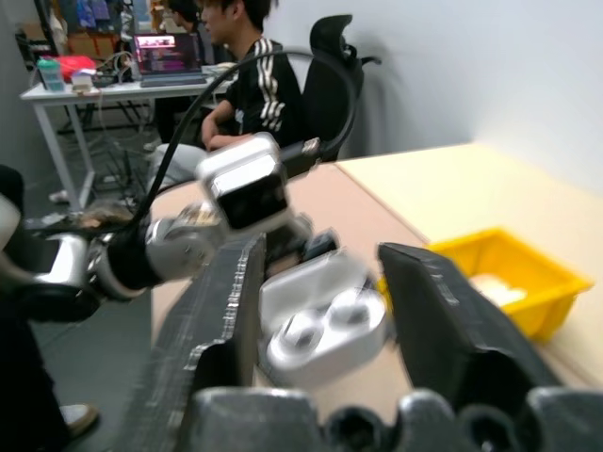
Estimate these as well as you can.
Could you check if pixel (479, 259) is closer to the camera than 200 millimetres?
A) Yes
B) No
B) No
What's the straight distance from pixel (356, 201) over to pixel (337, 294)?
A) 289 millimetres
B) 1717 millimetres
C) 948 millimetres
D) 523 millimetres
D) 523 millimetres
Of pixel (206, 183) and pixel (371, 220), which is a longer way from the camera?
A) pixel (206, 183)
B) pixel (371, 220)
B) pixel (371, 220)
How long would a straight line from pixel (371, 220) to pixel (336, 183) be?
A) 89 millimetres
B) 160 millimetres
B) 160 millimetres
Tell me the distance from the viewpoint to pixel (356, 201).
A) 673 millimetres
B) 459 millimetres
A) 673 millimetres
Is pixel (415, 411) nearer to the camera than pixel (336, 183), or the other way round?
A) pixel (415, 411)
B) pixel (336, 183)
A) pixel (415, 411)
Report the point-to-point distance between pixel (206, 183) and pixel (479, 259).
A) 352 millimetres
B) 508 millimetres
A) 352 millimetres
